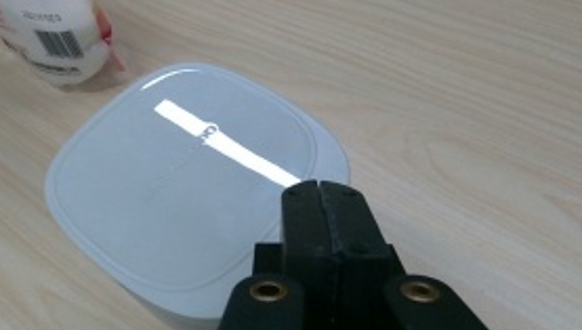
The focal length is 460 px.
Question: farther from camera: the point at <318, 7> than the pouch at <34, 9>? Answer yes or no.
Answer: yes

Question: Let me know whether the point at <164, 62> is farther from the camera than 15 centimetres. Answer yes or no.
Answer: yes

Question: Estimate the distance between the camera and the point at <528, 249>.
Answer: 23.4 centimetres

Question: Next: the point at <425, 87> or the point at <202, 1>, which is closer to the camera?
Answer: the point at <425, 87>

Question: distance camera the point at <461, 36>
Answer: 32.2 centimetres

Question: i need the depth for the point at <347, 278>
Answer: 7.7 centimetres

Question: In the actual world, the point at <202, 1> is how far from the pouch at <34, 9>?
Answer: 13.5 centimetres

